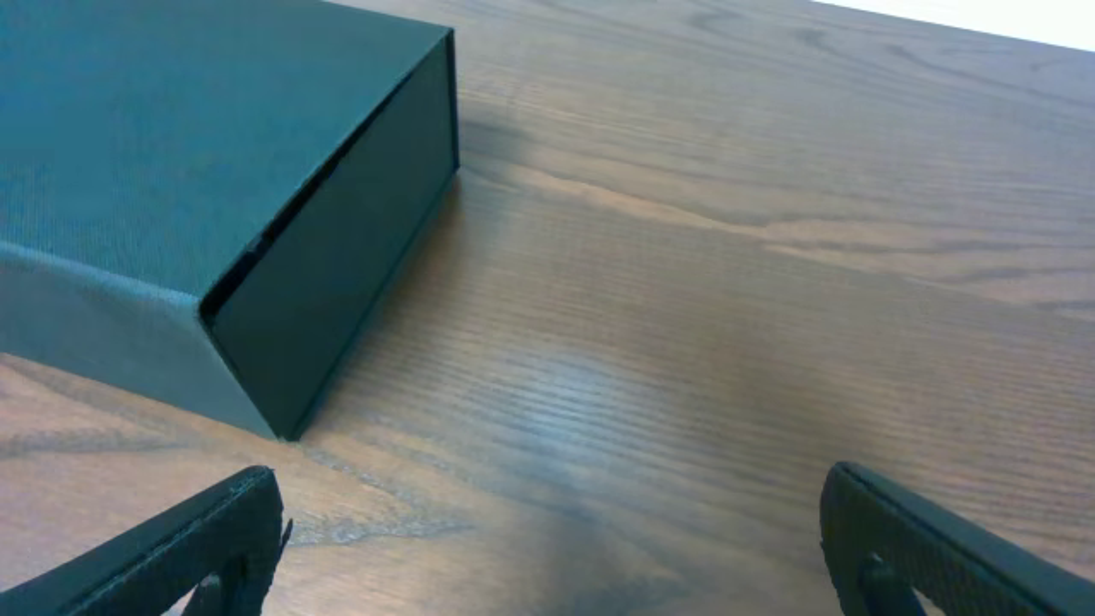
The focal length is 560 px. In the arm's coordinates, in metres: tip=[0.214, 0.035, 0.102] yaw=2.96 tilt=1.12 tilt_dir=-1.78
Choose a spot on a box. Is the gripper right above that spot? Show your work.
Box: at (317, 257)
Going straight down, the gripper lands: below the image
Error right in the image ≈ -0.078 m
Error up in the image ≈ 0.103 m
Image right, in the arm's axes = (cos(yaw), sin(yaw)) = (cos(2.96), sin(2.96)) = (-0.984, 0.181)
Image up, in the arm's axes = (-sin(yaw), cos(yaw)) = (-0.181, -0.984)
Move = error right × image right + error up × image up = -0.078 × (-0.984, 0.181) + 0.103 × (-0.181, -0.984) = (0.058, -0.115) m
Goal = tip + move = (0.214, 0.035) + (0.058, -0.115) = (0.272, -0.080) m
Distance to move = √(0.058² + (-0.115)²) = 0.129 m
Lined up (within 0.02 m)? 0.129 ≥ 0.02, so no
